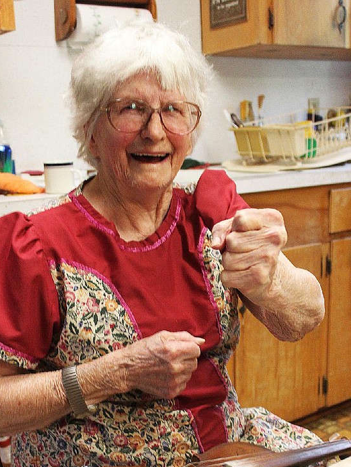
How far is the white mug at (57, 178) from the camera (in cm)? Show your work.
Edge pixels: (59, 162), (59, 195)
Real size ≈ 10.3 cm
Apparent size = 195 - 162 = 33 px
Focal length ≈ 680 px
Distance = focal length * real size / apparent size = 680 * 10.3 / 33 = 212.2 cm
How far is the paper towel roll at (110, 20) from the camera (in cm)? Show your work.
Edge pixels: (66, 45), (149, 11)
Real size ≈ 33.9 cm
Apparent size = sqrt((149 - 66)^2 + (45 - 11)^2) = 90 px
Distance = focal length * real size / apparent size = 680 * 33.9 / 90 = 256.1 cm
